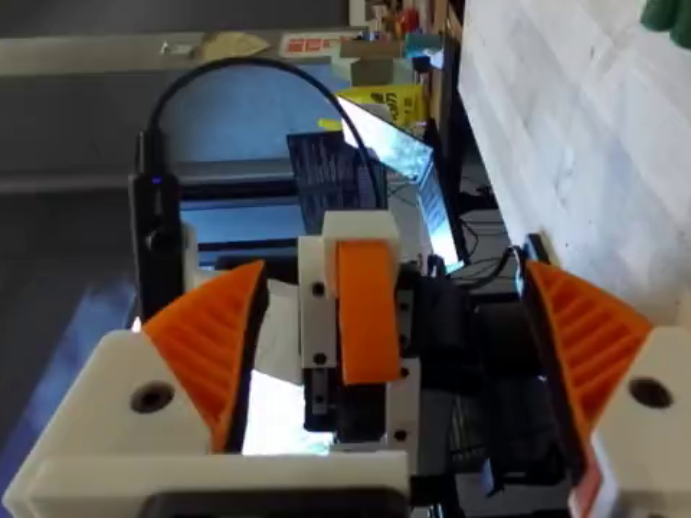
distance camera the spot at pixel (553, 335)
[inches]
Roughly 5.2 inches
distance camera the spot at pixel (436, 179)
[inches]
Roughly 43.6 inches
distance camera the spot at pixel (238, 193)
[inches]
Roughly 146.1 inches
distance camera the spot at pixel (390, 433)
[inches]
Roughly 11.8 inches
distance camera the spot at pixel (107, 174)
[inches]
Roughly 143.6 inches
distance camera the spot at pixel (552, 161)
[inches]
Roughly 17.0 inches
What's the depth of the spot at pixel (294, 300) in this frame, in inches?
Roughly 12.4 inches
Report the point-to-point distance between the spot at pixel (552, 161) and the spot at pixel (107, 174). [inches]
Roughly 145.6 inches
